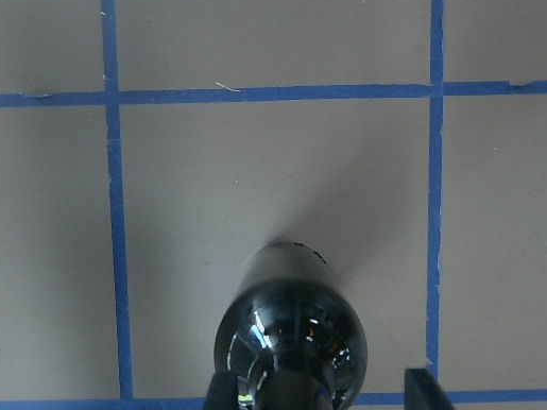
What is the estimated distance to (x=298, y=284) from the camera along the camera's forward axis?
230 mm

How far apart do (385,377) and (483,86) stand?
23.6 cm

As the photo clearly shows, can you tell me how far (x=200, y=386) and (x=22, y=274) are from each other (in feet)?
0.536

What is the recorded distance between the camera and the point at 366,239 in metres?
0.375

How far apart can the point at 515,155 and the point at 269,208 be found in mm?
191

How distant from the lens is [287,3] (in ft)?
1.189

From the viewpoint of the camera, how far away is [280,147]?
37.1 cm

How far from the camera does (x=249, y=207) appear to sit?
1.234 feet

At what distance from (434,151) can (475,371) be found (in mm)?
177

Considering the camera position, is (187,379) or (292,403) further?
(187,379)

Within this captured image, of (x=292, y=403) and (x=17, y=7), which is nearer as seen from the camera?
(x=292, y=403)

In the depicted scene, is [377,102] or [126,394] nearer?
[377,102]

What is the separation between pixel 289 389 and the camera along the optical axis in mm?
173

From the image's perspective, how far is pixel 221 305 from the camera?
0.383 meters

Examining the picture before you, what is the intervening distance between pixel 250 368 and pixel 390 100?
23.6cm

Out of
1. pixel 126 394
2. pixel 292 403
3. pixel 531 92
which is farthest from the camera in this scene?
pixel 126 394

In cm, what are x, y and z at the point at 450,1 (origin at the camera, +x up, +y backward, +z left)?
(15.0, -35.9, -13.0)

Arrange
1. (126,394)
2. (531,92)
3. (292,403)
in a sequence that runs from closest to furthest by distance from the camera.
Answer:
(292,403), (531,92), (126,394)

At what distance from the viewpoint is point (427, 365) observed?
0.382 metres

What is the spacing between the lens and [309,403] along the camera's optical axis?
0.535ft

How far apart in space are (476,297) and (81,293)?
0.308 metres

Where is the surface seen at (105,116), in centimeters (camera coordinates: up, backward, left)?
(6.7, -37.3, 12.6)

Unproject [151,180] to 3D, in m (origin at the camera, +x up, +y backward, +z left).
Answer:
(0.019, -0.377, 0.093)
